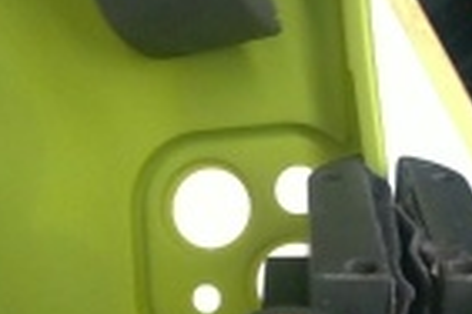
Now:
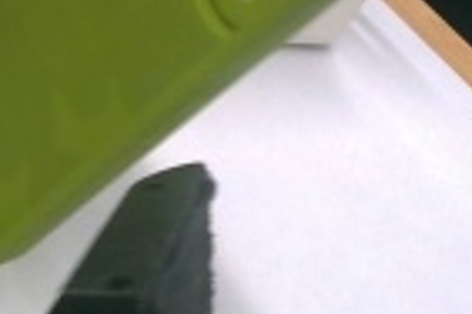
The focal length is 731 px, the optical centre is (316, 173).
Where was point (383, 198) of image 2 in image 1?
hidden
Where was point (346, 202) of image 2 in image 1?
hidden
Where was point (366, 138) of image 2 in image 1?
hidden
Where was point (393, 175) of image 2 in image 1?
hidden
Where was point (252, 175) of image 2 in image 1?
hidden
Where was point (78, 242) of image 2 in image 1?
hidden
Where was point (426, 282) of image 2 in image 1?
hidden
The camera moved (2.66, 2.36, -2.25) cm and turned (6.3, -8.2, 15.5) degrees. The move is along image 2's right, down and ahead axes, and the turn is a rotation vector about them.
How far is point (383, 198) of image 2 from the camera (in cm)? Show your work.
Match in image 1: hidden, so can't triangulate
Depth ~ 34.4 cm
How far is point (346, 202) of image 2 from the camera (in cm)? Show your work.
Match in image 1: hidden, so can't triangulate
Depth ~ 32.8 cm
